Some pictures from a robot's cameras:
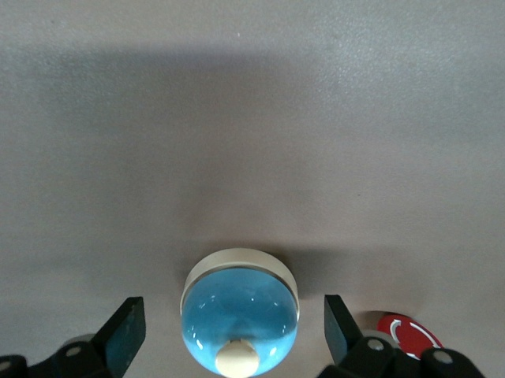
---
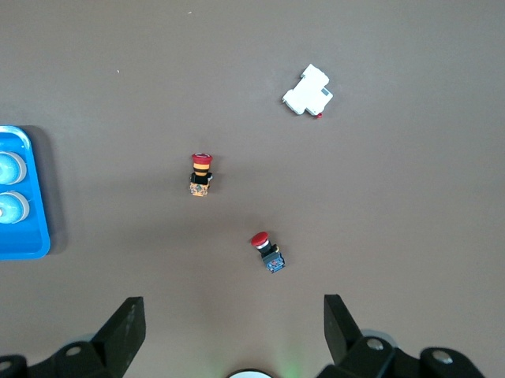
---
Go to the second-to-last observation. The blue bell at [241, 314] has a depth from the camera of 13.4 cm.
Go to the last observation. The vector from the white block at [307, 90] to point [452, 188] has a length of 34.6 cm.
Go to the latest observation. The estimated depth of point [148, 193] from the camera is 60.6 cm.
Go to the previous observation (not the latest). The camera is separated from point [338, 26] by 12.5 cm.
